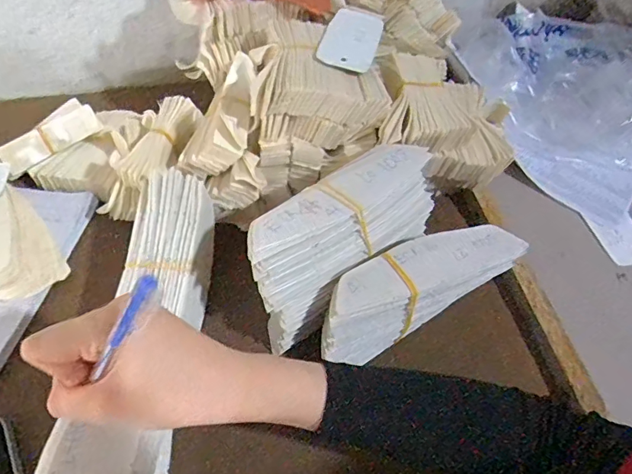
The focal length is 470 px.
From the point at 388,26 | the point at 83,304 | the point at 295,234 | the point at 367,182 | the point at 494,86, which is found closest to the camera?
the point at 295,234

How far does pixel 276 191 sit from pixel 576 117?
1.392 ft

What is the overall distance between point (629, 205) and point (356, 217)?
13.86 inches

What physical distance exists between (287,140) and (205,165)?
3.42 inches

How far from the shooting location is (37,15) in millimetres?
582

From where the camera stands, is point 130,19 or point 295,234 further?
point 130,19

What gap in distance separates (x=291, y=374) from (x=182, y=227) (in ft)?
0.686

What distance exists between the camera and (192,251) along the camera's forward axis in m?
0.434

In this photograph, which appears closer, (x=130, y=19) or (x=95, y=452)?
(x=95, y=452)

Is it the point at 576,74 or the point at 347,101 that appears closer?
the point at 347,101

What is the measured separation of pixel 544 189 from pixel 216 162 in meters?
0.374

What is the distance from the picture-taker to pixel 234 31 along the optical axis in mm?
484

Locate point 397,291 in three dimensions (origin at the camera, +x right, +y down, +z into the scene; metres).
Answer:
(0.068, 0.045, 0.385)

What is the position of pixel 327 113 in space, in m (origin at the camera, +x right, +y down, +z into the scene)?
(0.011, -0.114, 0.431)

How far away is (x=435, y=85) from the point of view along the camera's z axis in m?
0.474

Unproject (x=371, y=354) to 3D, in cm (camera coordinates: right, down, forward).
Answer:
(4.9, 10.4, 41.4)

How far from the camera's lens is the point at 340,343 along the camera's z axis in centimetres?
39.4

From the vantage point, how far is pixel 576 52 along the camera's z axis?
0.603 meters

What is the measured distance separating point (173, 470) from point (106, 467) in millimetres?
108

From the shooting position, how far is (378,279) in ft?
1.284

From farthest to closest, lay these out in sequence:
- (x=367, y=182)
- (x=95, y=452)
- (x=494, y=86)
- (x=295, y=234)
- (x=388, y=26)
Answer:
(x=494, y=86), (x=388, y=26), (x=367, y=182), (x=295, y=234), (x=95, y=452)

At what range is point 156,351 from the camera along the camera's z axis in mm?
260

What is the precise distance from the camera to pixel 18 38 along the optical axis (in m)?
0.596
